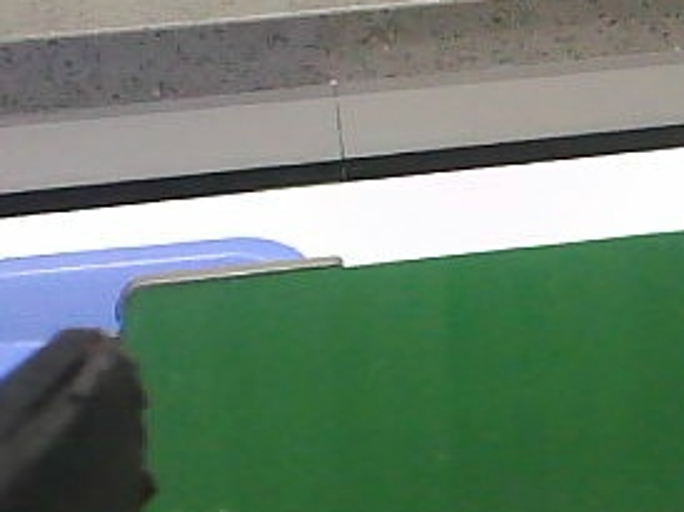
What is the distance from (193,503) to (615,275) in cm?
15.9

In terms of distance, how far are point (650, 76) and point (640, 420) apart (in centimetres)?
28.0

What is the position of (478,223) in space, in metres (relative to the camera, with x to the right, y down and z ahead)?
(0.065, -0.015, 0.581)

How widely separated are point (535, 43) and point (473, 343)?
233mm

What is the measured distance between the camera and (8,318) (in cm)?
52.8

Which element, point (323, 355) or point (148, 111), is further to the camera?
point (148, 111)

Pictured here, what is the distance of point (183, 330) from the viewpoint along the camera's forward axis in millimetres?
422

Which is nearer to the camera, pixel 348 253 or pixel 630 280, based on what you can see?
pixel 630 280

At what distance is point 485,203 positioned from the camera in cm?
59.5

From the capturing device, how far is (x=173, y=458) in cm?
37.5

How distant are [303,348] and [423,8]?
0.225 metres

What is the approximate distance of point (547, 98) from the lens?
604 millimetres

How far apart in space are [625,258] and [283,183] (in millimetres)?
245

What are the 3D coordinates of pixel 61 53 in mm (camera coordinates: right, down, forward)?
(-131, -95, 580)

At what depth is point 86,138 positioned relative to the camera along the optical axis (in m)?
0.609

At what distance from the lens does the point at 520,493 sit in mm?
344

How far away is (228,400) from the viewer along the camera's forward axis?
15.45 inches

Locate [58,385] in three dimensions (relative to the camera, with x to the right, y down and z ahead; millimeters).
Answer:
(-22, 10, 101)

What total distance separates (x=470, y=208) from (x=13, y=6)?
0.806 ft

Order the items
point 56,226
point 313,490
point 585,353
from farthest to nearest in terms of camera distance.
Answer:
point 56,226, point 585,353, point 313,490

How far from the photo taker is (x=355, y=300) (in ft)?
1.395

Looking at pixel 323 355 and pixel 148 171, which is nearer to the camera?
pixel 323 355

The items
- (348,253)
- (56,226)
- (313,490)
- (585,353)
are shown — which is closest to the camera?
(313,490)
